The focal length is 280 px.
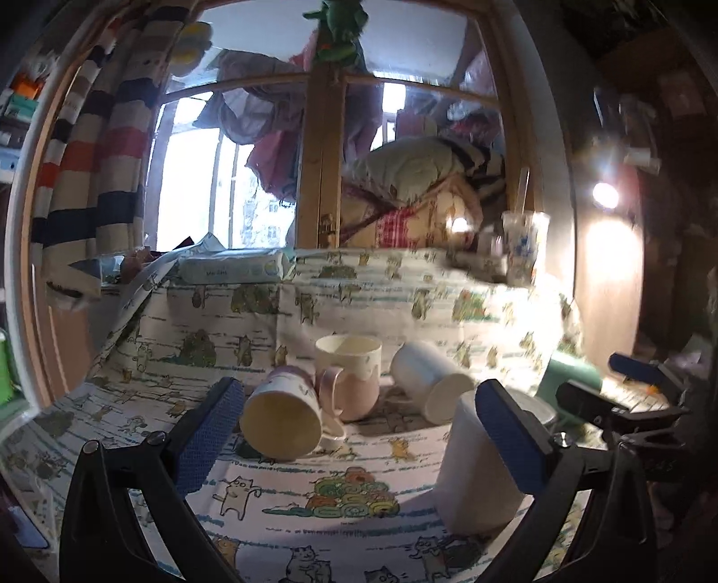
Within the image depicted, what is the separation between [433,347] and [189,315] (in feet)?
1.352

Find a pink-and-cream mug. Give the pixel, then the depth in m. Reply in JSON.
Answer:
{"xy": [350, 377], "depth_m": 0.299}

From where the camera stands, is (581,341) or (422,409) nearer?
(422,409)

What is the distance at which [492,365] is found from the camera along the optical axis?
0.483 m

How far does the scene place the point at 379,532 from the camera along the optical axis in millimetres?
152

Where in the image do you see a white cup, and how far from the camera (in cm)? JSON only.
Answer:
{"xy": [431, 381], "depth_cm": 29.9}

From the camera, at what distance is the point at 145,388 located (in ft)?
1.063

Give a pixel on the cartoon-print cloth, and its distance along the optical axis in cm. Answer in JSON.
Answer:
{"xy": [314, 502], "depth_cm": 18.2}

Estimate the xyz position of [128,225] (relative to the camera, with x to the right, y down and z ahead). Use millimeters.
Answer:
(-434, -141, 371)

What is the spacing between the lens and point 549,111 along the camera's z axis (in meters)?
0.479

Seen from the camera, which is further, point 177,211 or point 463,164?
point 177,211

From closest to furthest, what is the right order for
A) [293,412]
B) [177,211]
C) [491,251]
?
[293,412] → [491,251] → [177,211]

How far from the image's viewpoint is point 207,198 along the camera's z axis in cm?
162.5

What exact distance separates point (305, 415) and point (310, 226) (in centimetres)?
45.6

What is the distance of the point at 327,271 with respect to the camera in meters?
0.558

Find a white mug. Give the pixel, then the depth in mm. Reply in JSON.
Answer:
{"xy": [283, 415], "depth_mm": 231}

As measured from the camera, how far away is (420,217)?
648 millimetres

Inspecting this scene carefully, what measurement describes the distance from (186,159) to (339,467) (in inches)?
79.19

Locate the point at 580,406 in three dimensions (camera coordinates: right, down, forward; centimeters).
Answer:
(12.7, 6.1, 11.1)

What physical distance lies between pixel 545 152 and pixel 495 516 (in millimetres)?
808

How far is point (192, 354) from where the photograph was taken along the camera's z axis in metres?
0.415
